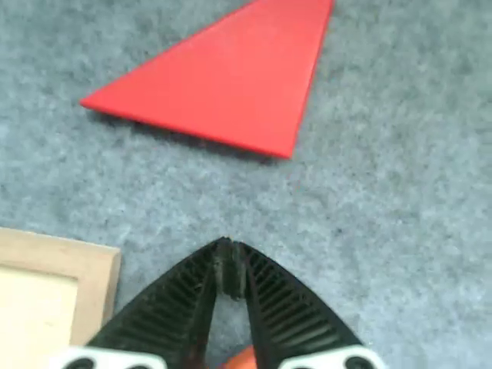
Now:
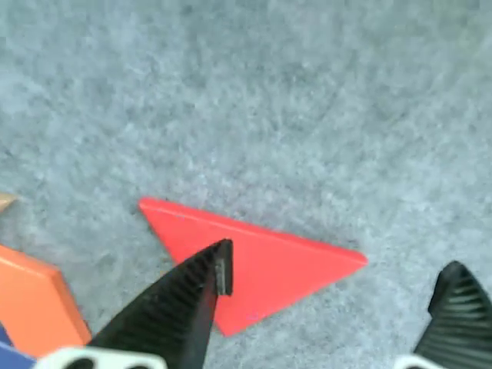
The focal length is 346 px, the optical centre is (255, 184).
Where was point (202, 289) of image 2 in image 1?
on the gripper
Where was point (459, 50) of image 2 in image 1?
out of view
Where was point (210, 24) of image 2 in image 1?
[361, 241]
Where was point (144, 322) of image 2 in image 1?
on the gripper
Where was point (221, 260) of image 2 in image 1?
on the gripper
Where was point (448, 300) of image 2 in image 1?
on the gripper
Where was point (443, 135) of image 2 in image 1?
out of view
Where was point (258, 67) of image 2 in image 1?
[422, 273]
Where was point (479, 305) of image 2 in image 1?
on the gripper
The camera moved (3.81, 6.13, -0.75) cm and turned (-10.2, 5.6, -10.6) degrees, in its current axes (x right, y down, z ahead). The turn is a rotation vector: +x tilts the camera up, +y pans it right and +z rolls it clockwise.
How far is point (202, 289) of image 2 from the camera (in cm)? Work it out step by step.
In image 1: it moves with the camera, so can't triangulate
Depth: about 9.8 cm
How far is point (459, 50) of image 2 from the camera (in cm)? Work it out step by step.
In image 1: out of view, so can't triangulate
Depth: about 13.5 cm
